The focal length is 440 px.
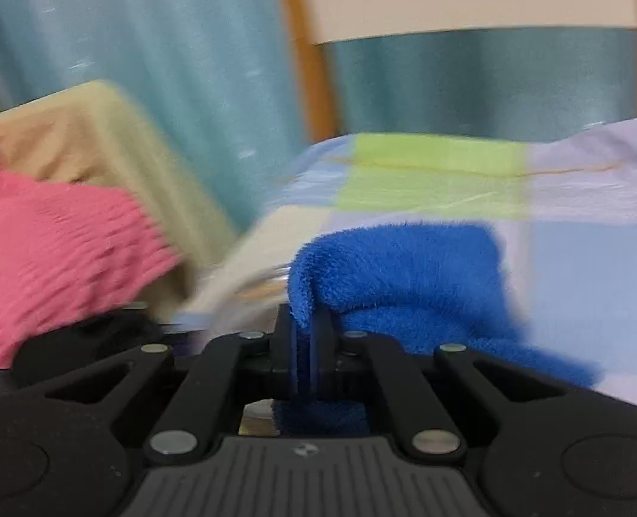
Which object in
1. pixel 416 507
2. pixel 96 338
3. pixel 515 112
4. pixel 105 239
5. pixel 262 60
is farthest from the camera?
pixel 262 60

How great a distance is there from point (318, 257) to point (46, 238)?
545 millimetres

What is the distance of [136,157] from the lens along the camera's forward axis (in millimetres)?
577

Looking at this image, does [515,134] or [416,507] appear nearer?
[416,507]

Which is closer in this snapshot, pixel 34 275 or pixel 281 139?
pixel 34 275

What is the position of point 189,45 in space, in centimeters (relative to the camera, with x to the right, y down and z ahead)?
(-20.5, -33.5, 63.0)

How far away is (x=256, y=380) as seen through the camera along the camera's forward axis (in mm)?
96

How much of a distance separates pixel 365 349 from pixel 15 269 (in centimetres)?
55.6

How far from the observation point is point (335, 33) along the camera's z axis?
1.341ft

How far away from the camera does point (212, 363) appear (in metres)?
0.086

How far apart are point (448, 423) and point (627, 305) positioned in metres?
0.256

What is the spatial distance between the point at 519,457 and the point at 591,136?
0.403 meters

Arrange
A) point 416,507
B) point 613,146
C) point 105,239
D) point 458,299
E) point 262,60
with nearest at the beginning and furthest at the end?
1. point 416,507
2. point 458,299
3. point 613,146
4. point 105,239
5. point 262,60

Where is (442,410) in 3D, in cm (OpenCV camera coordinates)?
(2.0, 2.5, 6.9)

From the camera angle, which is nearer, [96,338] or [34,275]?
[96,338]

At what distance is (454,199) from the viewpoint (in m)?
0.383

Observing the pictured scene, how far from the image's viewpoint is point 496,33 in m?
0.432

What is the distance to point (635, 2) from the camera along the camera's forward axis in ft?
0.847

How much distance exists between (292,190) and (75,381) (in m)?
0.396

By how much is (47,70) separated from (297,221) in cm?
80.6

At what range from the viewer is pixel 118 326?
0.213 meters

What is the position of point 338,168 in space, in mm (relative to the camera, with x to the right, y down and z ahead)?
(21, -93, 454)

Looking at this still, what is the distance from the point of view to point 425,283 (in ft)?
0.501
